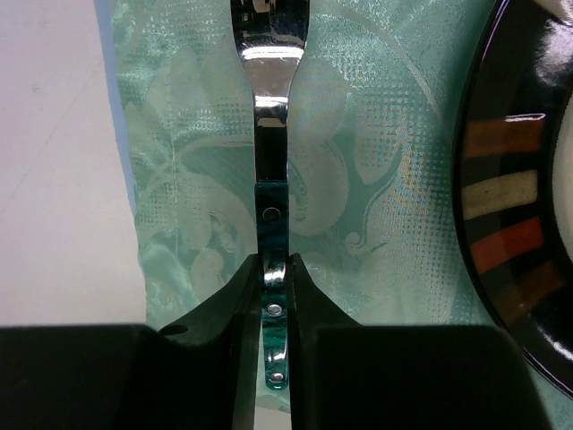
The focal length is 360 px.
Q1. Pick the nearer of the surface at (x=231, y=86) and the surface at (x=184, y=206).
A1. surface at (x=231, y=86)

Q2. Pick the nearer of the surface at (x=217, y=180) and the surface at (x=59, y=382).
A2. surface at (x=59, y=382)

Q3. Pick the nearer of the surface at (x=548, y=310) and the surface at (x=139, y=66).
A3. surface at (x=548, y=310)

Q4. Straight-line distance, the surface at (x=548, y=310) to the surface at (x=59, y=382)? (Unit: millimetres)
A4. 155

